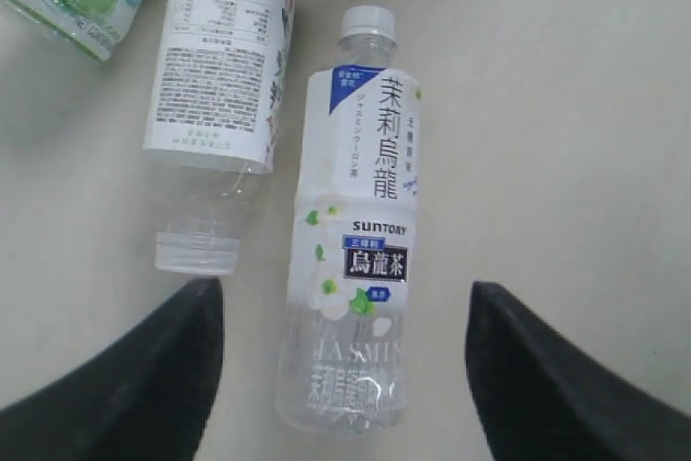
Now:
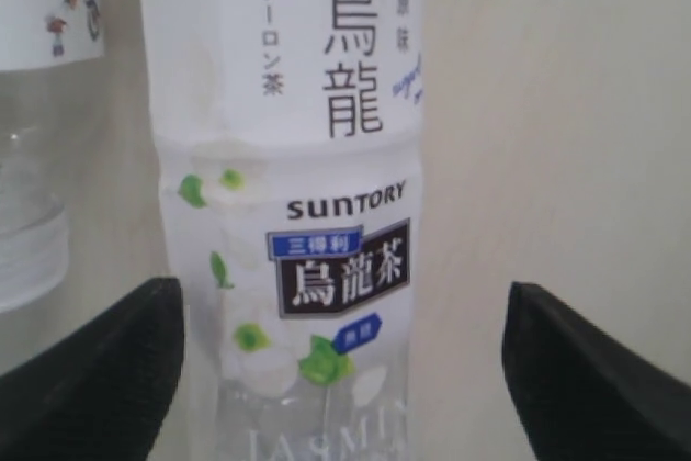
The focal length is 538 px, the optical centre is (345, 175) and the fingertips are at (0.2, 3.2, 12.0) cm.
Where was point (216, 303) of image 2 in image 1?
[315, 269]
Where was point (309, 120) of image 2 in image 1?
[366, 188]
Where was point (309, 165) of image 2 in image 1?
[364, 206]
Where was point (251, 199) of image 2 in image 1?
[339, 219]
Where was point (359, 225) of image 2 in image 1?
[383, 237]
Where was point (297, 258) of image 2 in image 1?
[355, 248]
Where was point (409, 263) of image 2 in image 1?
[406, 271]
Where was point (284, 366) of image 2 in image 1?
[342, 303]
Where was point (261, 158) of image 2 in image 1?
[345, 201]
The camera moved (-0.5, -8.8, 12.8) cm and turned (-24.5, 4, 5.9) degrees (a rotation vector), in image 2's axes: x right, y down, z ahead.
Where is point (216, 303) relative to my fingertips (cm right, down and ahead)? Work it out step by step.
In image 1: (315, 269)
Lens distortion: small
Corrected for the turn = (315, 269) rotated by (24.5, -4, -5.9) degrees = (274, 40)
Parallax in y = 40 − 303 = -263 px
Pixels from centre = 40 − 175 = -135 px
Depth = (focal length × move down − pixels from centre × move ahead) / parallax = (538 × (-8.8) − (-135) × 12.8) / (-263) = (-4734.4 − (-1728)) / (-263) = -3006.4 / (-263) = 11.4 cm
Right of the camera = (x − centre x) × depth / focal length = (216 − 345) × 11.4 / 538 = -2.7 cm
Down from the camera = (y − centre y) × depth / focal length = (303 − 175) × 11.4 / 538 = 2.7 cm
From the fingertips = (right, down, depth) − fingertips = (-2.7, 2.7, 11.4) − (0.2, 3.2, 12.0) = (-2.9, -0.5, -0.6) cm
If I closed now, would that point be between the fingertips? maybe
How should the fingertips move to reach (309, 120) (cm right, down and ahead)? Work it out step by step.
In image 1: (366, 188)
Lens distortion: small
Corrected for the turn = (366, 188) rotated by (24.5, -4, -5.9) degrees = (317, -55)
Parallax in y = -55 − 120 = -175 px
Pixels from centre = -55 − 175 = -230 px
Depth = (focal length × move down − pixels from centre × move ahead) / parallax = (538 × (-8.8) − (-230) × 12.8) / (-175) = (-4734.4 − (-2944)) / (-175) = -1790.4 / (-175) = 10.2 cm
Right of the camera = (x − centre x) × depth / focal length = (309 − 345) × 10.2 / 538 = -0.7 cm
Down from the camera = (y − centre y) × depth / focal length = (120 − 175) × 10.2 / 538 = -1.0 cm
From the fingertips = (right, down, depth) − fingertips = (-0.7, -1.0, 10.2) − (0.2, 3.2, 12.0) = (-0.9, -4.2, -1.8) cm
If I closed now, would that point be between the fingertips? no
